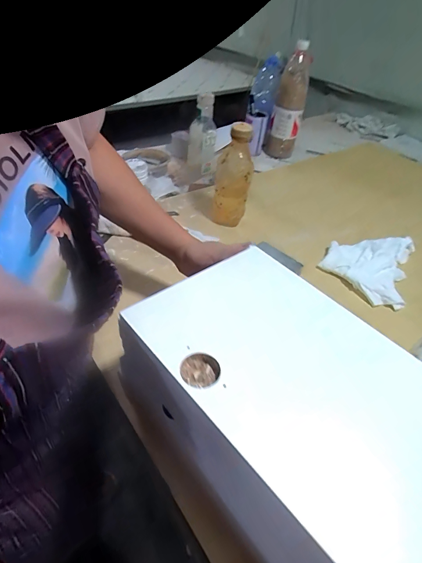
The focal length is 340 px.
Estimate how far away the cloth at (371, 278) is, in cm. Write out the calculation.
Edge pixels: (319, 263), (406, 262)
Actual size: about 17.2 cm
Apparent size = sqrt((406 - 319)^2 + (263 - 262)^2) = 87 px
Depth = focal length * actual size / apparent size = 340 * 17.2 / 87 = 67.2 cm
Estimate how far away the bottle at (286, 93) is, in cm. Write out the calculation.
Edge pixels: (306, 39), (277, 159)
Actual size: about 36.1 cm
Apparent size = sqrt((306 - 277)^2 + (159 - 39)^2) = 123 px
Depth = focal length * actual size / apparent size = 340 * 36.1 / 123 = 99.8 cm
